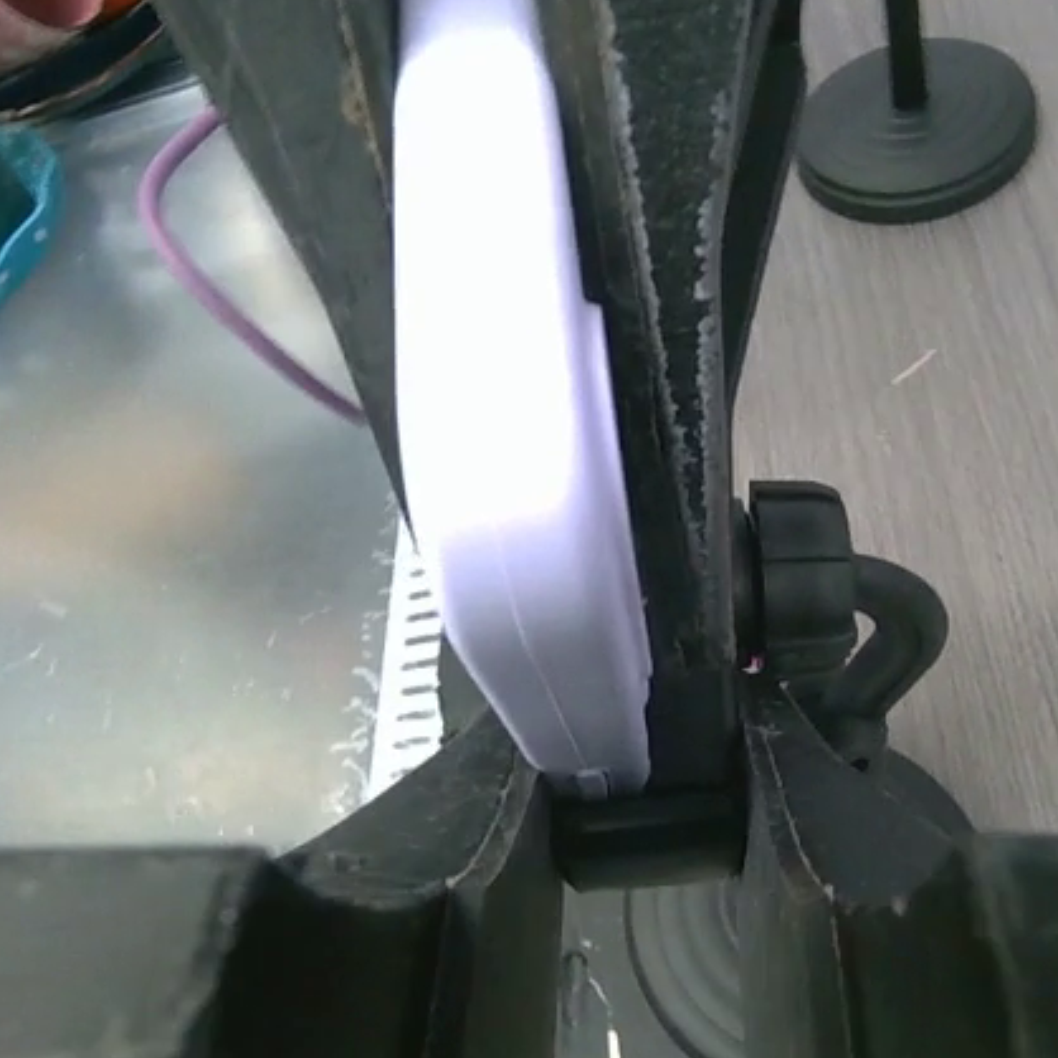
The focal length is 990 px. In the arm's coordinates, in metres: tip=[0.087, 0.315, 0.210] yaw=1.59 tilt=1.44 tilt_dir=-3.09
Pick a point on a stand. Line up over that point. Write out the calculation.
Stand: at (917, 130)
Spot straight below the gripper: (653, 690)
Gap right in the image ≈ 0.072 m
Gap up in the image ≈ 0.341 m
Image right, in the arm's axes = (cos(yaw), sin(yaw)) = (cos(1.59), sin(1.59)) = (-0.019, 1.000)
Image up, in the arm's axes = (-sin(yaw), cos(yaw)) = (-1.000, -0.019)
Move = gap right * image right + gap up * image up = 0.072 * (-0.019, 1.000) + 0.341 * (-1.000, -0.019) = (-0.342, 0.066) m
Goal = tip + move = (0.087, 0.315) + (-0.342, 0.066) = (-0.255, 0.381) m
Length of the move = sqrt((-0.342)^2 + 0.066^2) = 0.348 m
Lined up before moving (within 0.02 m)? 0.348 >= 0.02, so no
